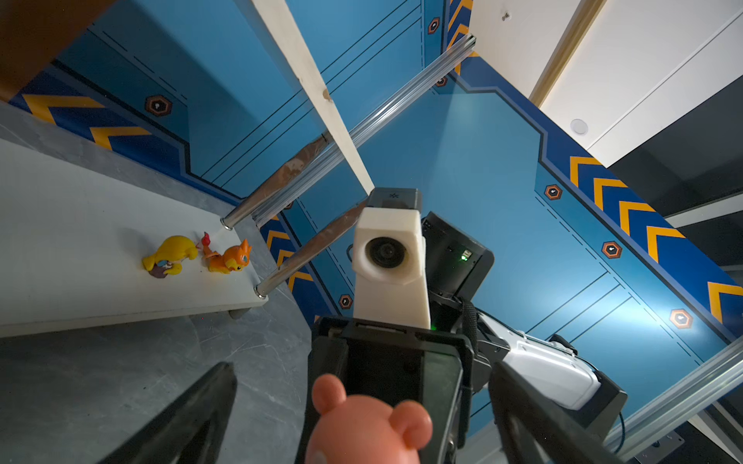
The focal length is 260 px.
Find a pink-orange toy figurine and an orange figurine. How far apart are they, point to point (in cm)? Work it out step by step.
Pink-orange toy figurine: pixel (362, 432), depth ≈ 8.8 cm
Orange figurine: pixel (230, 261), depth ≈ 40.8 cm
Offset in the image plane ≈ 20.6 cm
Depth offset = 40.8 - 8.8 = 32.0 cm
Total distance = √(offset in the image plane² + depth offset²) = √(20.6² + 32.0²) = 38.1 cm
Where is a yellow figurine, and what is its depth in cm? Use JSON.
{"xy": [179, 248], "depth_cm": 31.5}
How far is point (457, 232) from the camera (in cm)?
21.9
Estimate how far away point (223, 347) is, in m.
0.437
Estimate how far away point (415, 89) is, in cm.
89.9
